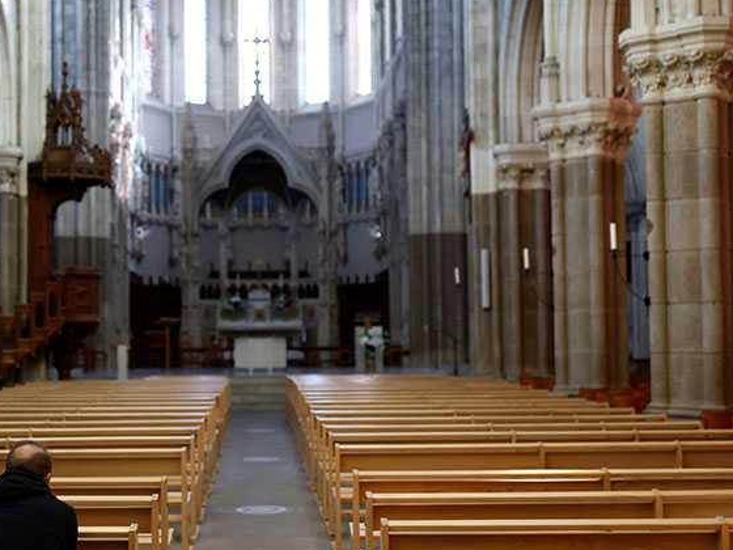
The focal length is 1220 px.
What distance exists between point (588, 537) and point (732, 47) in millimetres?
10372

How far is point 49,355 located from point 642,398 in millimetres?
13748

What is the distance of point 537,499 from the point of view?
579 cm

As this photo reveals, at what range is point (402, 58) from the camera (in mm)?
35999

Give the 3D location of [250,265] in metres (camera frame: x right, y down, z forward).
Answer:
(-4.73, -0.40, 49.74)

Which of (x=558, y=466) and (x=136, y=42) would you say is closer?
(x=558, y=466)

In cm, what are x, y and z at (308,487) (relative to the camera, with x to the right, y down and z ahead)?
(-60, 219, 1261)

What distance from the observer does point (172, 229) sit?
48.4m

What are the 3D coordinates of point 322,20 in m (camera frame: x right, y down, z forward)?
(-1.89, -10.93, 52.52)

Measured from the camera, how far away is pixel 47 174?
76.6 ft

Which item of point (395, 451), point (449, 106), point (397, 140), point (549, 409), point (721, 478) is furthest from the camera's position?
point (397, 140)

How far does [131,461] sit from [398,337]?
1158 inches

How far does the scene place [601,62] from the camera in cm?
1872

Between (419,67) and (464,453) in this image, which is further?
(419,67)

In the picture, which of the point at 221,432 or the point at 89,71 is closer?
the point at 221,432

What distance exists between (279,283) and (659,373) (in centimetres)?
3356

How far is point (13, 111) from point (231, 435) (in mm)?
8068

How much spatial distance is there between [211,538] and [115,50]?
30.5 m

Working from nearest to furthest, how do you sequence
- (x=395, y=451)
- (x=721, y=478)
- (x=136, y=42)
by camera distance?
(x=721, y=478) → (x=395, y=451) → (x=136, y=42)

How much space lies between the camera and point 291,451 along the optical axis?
54.1 feet

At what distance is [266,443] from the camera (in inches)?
697

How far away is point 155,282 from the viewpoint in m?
47.4

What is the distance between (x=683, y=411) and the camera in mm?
13862
